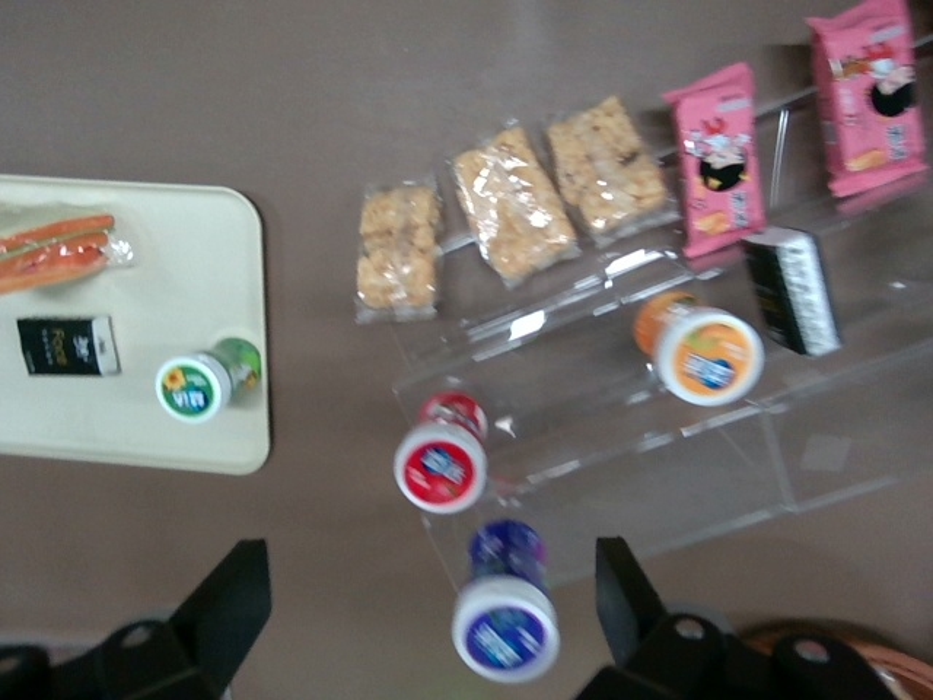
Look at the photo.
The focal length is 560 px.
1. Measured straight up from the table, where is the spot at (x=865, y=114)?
6.7 centimetres
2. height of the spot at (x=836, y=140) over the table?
5.7 centimetres
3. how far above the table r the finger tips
34.8 centimetres
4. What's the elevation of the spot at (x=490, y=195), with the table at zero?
3.2 centimetres
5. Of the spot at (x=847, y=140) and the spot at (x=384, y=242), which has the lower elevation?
the spot at (x=384, y=242)
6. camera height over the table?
48.3 centimetres
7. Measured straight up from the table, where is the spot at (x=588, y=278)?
0.0 centimetres
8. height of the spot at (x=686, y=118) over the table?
6.5 centimetres
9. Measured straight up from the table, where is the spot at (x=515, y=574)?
20.8 centimetres
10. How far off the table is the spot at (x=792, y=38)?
0.0 centimetres
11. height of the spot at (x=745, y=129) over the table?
6.6 centimetres
